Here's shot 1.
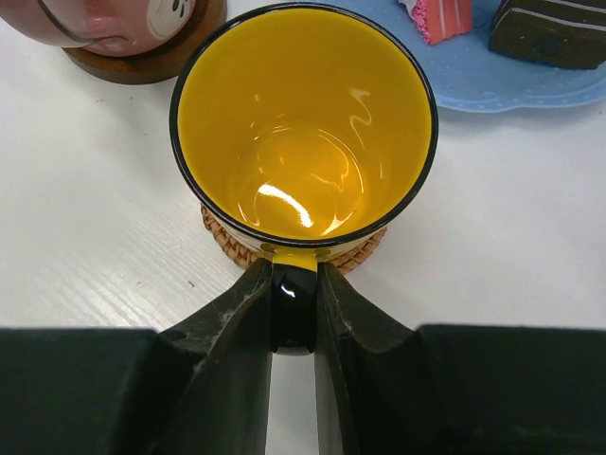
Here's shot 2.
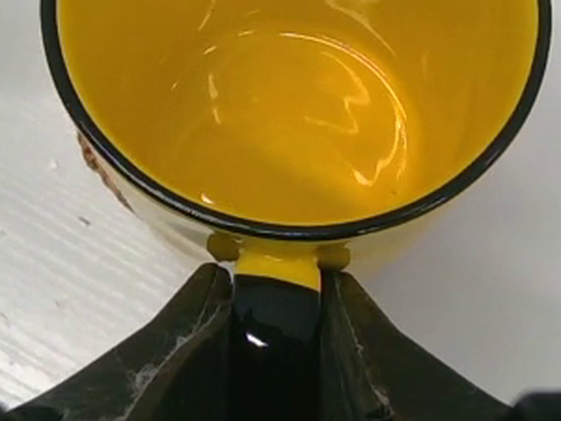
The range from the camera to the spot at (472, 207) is 0.241 m.
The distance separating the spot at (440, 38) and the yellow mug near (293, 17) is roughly 0.037 m.
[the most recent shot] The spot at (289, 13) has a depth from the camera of 0.174 m.
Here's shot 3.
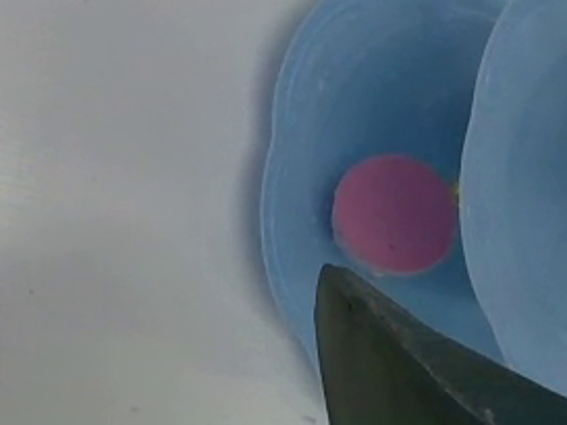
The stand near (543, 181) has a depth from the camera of 0.322 m.
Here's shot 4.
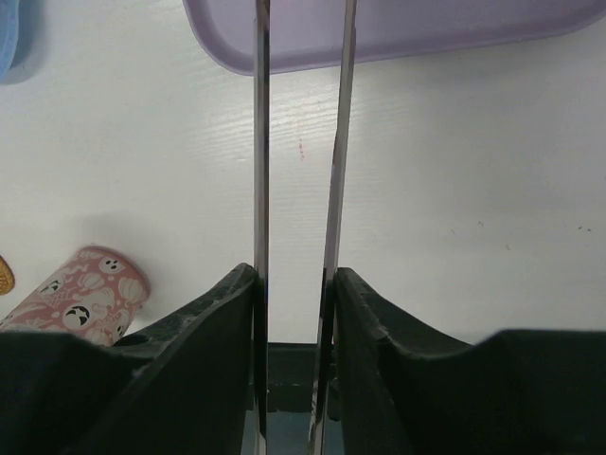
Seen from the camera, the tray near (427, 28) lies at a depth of 0.195 m.
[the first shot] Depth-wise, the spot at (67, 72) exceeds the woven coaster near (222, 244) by 0.029 m.
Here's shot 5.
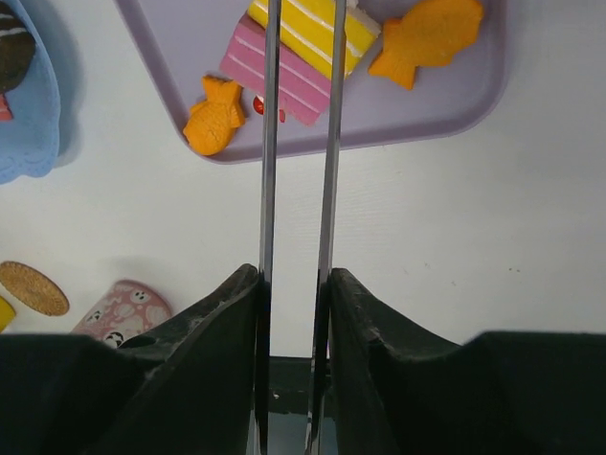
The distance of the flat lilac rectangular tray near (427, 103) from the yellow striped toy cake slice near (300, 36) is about 0.087 m.
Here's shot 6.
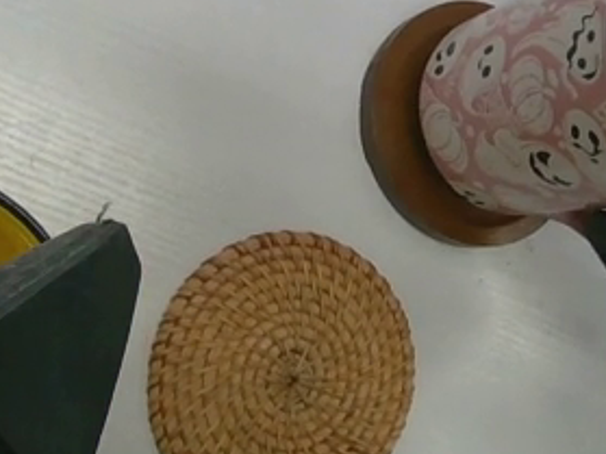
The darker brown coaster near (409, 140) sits 0.346 m from the camera.
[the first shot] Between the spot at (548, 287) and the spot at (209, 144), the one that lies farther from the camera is the spot at (548, 287).
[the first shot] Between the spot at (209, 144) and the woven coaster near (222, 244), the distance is 0.068 m.
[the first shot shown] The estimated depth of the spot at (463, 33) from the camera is 0.232 m.
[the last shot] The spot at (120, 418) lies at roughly 0.309 m from the camera.
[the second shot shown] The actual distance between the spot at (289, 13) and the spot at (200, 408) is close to 0.106 m.
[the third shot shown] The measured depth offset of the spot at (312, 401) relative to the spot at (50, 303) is 0.067 m.
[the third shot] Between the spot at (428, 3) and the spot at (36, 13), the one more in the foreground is the spot at (36, 13).
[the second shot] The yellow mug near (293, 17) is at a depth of 0.174 m.
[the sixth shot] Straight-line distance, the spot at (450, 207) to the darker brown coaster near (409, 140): 0.033 m.
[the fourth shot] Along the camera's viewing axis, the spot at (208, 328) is 0.080 m out.
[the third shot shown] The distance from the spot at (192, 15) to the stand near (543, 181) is 0.162 m.
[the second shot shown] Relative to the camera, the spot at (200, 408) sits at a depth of 0.099 m.
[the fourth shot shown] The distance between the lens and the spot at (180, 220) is 0.318 m.
